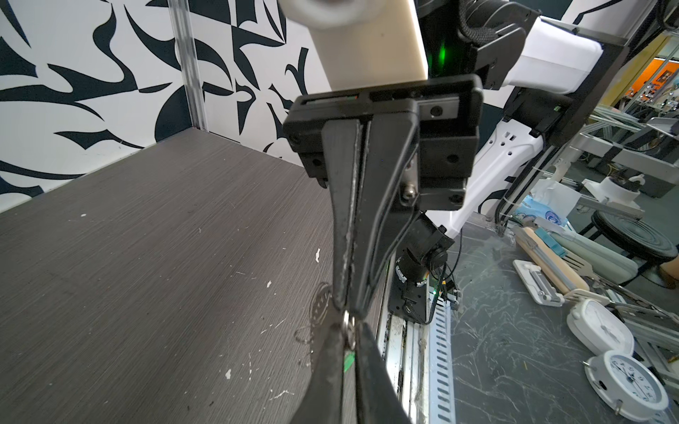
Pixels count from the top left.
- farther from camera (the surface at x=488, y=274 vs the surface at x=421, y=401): the surface at x=488, y=274
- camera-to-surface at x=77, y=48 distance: 495 millimetres
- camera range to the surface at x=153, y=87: 661 millimetres
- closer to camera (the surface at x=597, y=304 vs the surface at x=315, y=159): the surface at x=315, y=159
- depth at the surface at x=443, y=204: 142 millimetres
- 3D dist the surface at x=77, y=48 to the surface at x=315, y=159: 702 millimetres
